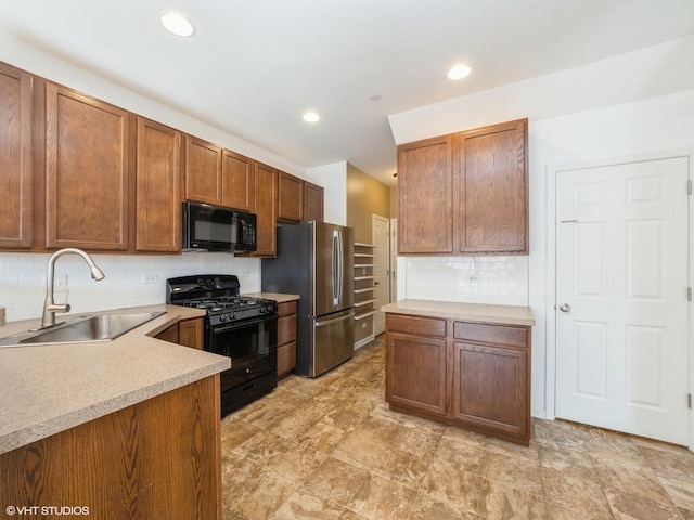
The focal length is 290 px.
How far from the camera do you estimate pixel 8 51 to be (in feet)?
6.00

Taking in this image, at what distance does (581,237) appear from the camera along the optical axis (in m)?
2.35

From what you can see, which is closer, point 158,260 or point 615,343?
point 615,343

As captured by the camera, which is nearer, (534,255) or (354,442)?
(354,442)

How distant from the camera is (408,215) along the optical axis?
8.80 feet

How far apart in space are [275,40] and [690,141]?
2.90 meters

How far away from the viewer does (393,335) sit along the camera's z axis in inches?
97.6

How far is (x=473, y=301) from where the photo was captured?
2727 millimetres

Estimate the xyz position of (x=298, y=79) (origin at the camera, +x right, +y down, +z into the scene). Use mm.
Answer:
(-370, -1384, 2258)

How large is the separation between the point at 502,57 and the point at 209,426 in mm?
2690

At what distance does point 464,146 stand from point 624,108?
1.14 m

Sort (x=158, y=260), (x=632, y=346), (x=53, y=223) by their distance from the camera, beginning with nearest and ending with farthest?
(x=53, y=223) → (x=632, y=346) → (x=158, y=260)

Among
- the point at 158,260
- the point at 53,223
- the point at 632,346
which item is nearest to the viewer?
the point at 53,223

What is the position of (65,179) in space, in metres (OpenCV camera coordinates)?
(-1.80, -0.52, 1.89)

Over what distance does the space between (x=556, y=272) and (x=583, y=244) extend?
0.94ft

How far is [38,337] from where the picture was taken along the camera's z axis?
1.48 m

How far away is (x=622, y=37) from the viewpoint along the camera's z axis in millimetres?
1838

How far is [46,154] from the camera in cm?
181

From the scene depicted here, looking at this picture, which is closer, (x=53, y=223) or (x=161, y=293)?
(x=53, y=223)

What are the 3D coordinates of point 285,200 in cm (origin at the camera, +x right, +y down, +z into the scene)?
(-75, -72, 359)

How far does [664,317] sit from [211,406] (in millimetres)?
2960

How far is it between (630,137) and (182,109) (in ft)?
12.2

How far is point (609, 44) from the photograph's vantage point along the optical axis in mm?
1902
